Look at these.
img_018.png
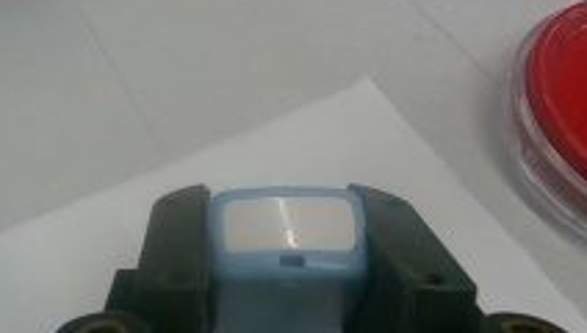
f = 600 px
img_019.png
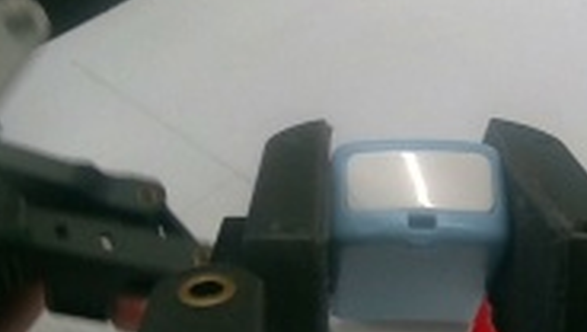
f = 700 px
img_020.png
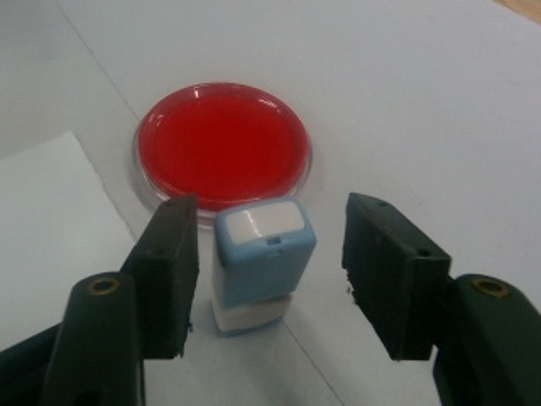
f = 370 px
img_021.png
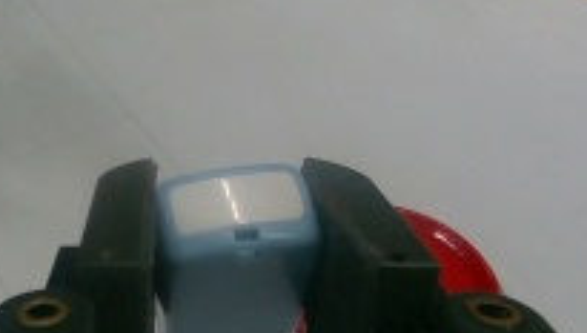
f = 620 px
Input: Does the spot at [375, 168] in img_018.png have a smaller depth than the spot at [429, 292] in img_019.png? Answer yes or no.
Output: No.
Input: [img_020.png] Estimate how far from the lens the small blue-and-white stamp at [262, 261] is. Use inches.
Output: 3.4
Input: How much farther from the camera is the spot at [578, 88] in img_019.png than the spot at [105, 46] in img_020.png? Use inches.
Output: 3.3
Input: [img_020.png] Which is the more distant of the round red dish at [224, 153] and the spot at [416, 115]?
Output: spot at [416, 115]
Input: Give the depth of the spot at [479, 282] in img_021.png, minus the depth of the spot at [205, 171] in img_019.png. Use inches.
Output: -4.0
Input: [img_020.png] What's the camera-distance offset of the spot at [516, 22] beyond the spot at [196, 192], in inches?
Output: 5.6
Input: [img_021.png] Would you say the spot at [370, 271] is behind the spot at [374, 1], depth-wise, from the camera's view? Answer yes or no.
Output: No.
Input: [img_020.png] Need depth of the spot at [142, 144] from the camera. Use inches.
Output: 6.1
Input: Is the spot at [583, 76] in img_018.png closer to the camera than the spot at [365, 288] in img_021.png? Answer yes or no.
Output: No.
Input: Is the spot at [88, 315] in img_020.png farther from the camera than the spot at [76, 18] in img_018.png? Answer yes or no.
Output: No.
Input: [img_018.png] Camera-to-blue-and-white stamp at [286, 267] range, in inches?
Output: 3.3
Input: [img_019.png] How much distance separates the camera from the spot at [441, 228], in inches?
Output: 3.3
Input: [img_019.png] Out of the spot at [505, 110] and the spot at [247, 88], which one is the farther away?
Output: spot at [247, 88]
